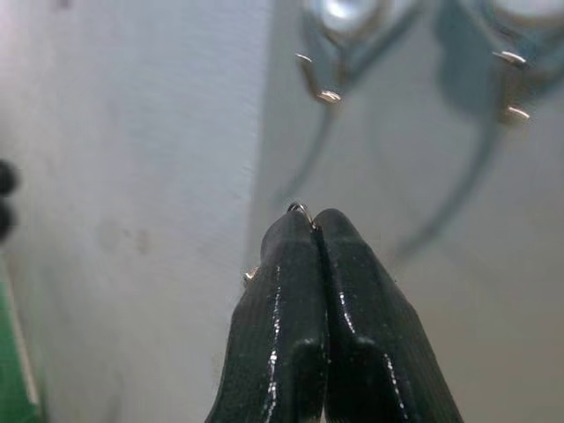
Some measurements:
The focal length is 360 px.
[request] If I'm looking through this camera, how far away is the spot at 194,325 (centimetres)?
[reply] I'd say 27.3 centimetres.
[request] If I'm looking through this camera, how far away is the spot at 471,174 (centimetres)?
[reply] I'd say 11.7 centimetres.
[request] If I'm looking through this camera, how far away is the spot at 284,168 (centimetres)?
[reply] I'd say 18.6 centimetres.
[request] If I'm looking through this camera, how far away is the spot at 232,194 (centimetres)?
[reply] I'd say 22.5 centimetres.
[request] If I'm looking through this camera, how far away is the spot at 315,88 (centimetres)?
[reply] I'd say 16.4 centimetres.
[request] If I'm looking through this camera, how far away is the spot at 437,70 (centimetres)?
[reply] I'd say 12.2 centimetres.
